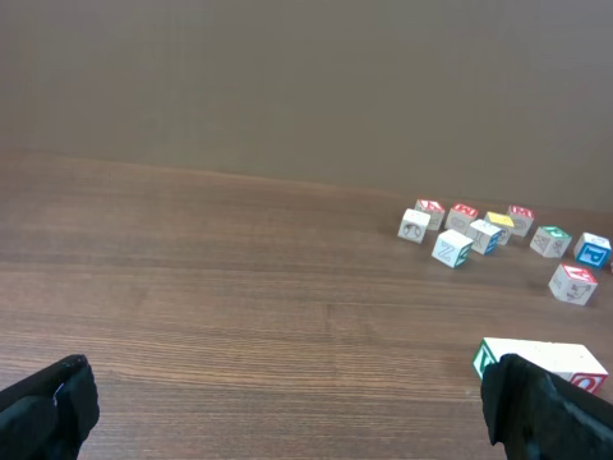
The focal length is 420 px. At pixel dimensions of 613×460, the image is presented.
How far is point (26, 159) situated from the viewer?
558 millimetres

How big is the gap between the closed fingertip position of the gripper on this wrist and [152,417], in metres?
0.215

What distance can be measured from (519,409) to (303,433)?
21.7cm

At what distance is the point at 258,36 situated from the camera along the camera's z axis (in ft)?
1.729

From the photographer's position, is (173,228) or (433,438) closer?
(433,438)

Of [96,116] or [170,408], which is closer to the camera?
[170,408]

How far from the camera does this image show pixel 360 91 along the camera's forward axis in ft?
1.877

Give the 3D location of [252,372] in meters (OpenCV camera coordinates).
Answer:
(-0.041, 0.107, 0.310)

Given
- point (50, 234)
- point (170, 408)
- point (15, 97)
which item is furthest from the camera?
point (15, 97)

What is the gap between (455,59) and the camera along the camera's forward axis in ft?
1.829

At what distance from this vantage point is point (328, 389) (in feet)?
1.008

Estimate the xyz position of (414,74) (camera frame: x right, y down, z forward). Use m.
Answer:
(0.146, -0.211, 0.565)

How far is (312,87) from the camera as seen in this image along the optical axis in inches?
22.28

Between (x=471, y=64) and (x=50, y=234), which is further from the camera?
(x=471, y=64)

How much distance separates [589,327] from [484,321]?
0.372 feet

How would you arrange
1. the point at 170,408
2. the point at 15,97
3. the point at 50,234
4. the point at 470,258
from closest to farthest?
the point at 170,408
the point at 50,234
the point at 470,258
the point at 15,97

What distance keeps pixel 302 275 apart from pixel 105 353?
19.6cm

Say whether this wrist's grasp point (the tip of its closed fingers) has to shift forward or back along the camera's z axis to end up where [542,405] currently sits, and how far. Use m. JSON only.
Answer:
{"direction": "back", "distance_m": 0.017}

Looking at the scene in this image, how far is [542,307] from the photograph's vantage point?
439 mm

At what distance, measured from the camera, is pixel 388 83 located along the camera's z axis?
569mm

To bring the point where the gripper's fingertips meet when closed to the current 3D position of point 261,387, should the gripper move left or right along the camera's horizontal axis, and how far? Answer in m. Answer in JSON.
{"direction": "left", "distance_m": 0.030}

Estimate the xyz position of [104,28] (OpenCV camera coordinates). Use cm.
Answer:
(-25.4, -25.2, 50.9)

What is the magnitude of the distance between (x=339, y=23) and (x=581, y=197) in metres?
0.487

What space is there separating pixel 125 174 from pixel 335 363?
1.326 feet

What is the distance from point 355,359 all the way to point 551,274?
308 millimetres

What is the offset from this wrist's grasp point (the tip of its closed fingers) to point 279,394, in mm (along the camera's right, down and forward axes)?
(-16, 84, 202)

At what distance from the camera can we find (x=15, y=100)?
21.48 inches
